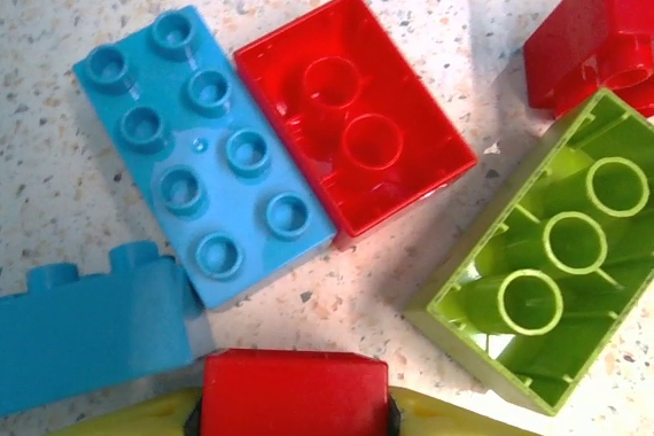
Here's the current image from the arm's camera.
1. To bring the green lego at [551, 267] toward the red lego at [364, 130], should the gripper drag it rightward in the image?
no
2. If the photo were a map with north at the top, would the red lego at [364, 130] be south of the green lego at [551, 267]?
no
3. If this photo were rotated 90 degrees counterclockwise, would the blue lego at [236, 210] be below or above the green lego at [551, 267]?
below
